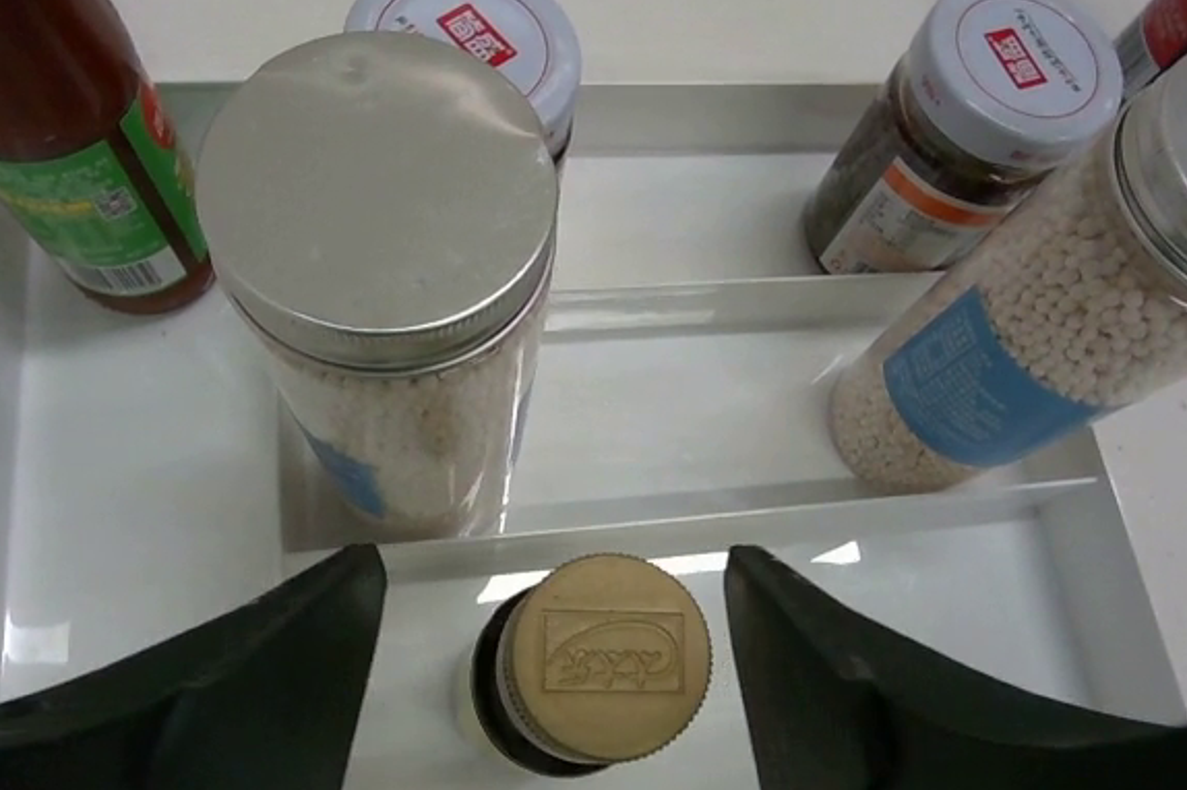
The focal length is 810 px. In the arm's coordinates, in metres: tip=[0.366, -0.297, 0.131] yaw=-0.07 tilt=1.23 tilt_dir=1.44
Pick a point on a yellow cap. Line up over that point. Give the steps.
Yellow cap: pixel (606, 644)
Going straight down, the gripper lands at: (507, 649)
Offset right in the picture ≈ 0.003 m
Offset up in the picture ≈ -0.020 m
Picture right, in the arm's axes = (cos(yaw), sin(yaw)) = (cos(-0.07), sin(-0.07)) = (0.998, -0.070)
Picture up, in the arm's axes = (-sin(yaw), cos(yaw)) = (0.070, 0.998)
Move = offset right × picture right + offset up × picture up = 0.003 × (0.998, -0.070) + (-0.020) × (0.070, 0.998) = (0.002, -0.020) m
Target = tip + move = (0.366, -0.297) + (0.002, -0.020) = (0.368, -0.317) m
Length of the move = √(0.002² + (-0.020)²) = 0.02010 m
Lined up to begin with (within 0.02 m)? 0.02010 ≥ 0.02, so no
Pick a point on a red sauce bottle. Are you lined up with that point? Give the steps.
Red sauce bottle: pixel (42, 96)
Going straight down, the gripper lands at: (507, 649)
Offset right in the picture ≈ -0.118 m
Offset up in the picture ≈ 0.111 m
Picture right, in the arm's axes = (cos(yaw), sin(yaw)) = (cos(-0.07), sin(-0.07)) = (0.998, -0.070)
Picture up, in the arm's axes = (-sin(yaw), cos(yaw)) = (0.070, 0.998)
Move = offset right × picture right + offset up × picture up = -0.118 × (0.998, -0.070) + 0.111 × (0.070, 0.998) = (-0.110, 0.119) m
Target = tip + move = (0.366, -0.297) + (-0.110, 0.119) = (0.256, -0.178) m
Length of the move = √((-0.110)² + 0.119²) = 0.162 m
Lined up (within 0.02 m)? 0.162 ≥ 0.02, so no
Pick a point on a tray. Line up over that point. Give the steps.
Tray: pixel (125, 484)
Going straight down, the gripper lands at: (507, 649)
Offset right in the picture ≈ -0.125 m
Offset up in the picture ≈ 0.050 m
Picture right, in the arm's axes = (cos(yaw), sin(yaw)) = (cos(-0.07), sin(-0.07)) = (0.998, -0.070)
Picture up, in the arm's axes = (-sin(yaw), cos(yaw)) = (0.070, 0.998)
Move = offset right × picture right + offset up × picture up = -0.125 × (0.998, -0.070) + 0.050 × (0.070, 0.998) = (-0.121, 0.059) m
Target = tip + move = (0.366, -0.297) + (-0.121, 0.059) = (0.245, -0.238) m
Length of the move = √((-0.121)² + 0.059²) = 0.135 m
Lined up to begin with (within 0.02 m)? 0.135 ≥ 0.02, so no
